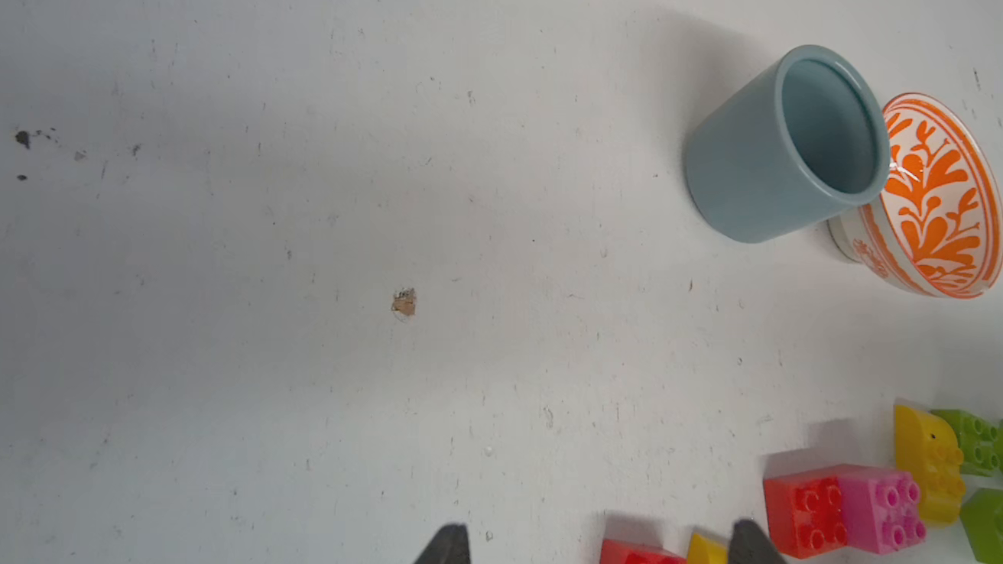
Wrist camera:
**Question:** How broad is the yellow curved-end brick at 929,452?
**Answer:** 3.7 centimeters

**Question:** Who's farther from the camera here, the pink brick at 883,526 or the bowl?
**Answer:** the bowl

**Question:** Set the gripper width for the pink brick at 883,526: how wide is it?
**Answer:** 3.7 centimeters

